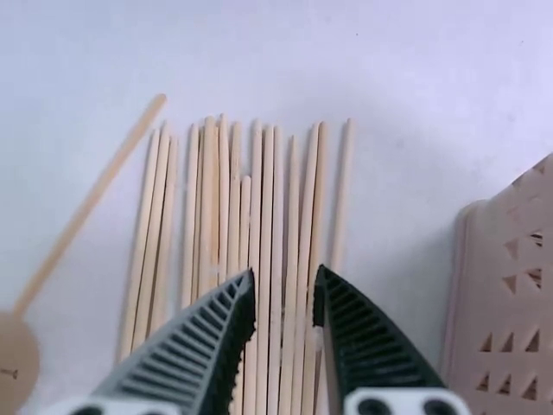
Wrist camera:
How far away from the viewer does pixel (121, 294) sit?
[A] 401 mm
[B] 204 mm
[B] 204 mm
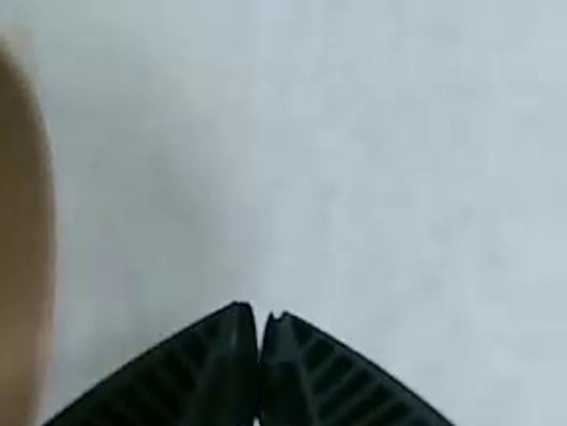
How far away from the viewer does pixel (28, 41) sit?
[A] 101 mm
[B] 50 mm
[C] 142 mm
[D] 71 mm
[C] 142 mm
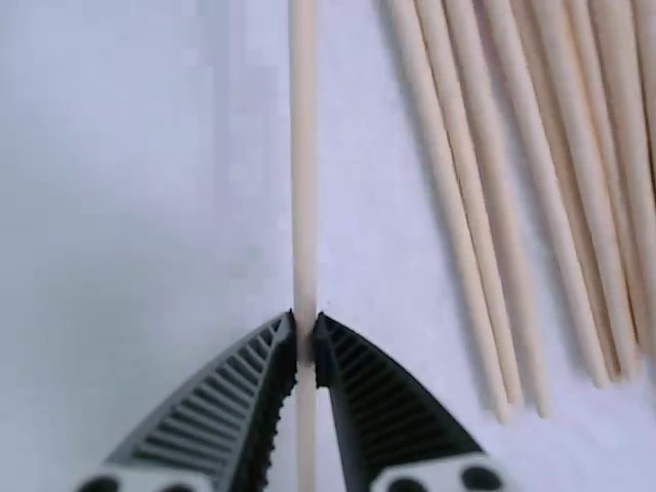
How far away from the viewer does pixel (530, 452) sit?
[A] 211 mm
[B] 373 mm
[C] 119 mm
[A] 211 mm
